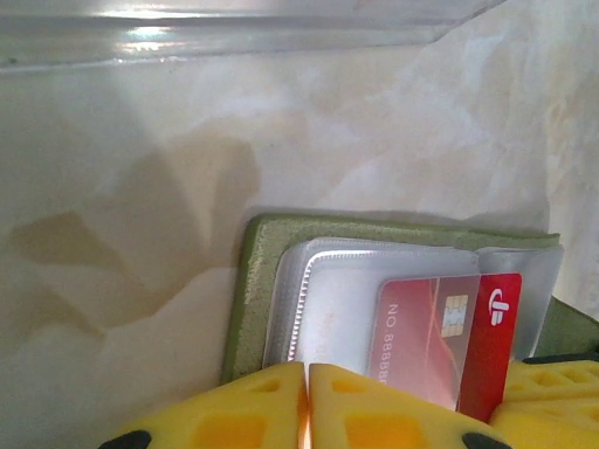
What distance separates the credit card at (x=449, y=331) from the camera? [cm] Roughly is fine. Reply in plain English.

The depth is 12 centimeters.

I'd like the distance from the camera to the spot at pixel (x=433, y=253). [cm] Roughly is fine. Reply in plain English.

11 centimeters, roughly.

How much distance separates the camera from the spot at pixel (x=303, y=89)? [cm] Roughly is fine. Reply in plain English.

9 centimeters from the camera.

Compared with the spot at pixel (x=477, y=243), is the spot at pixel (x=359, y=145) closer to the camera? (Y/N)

Y

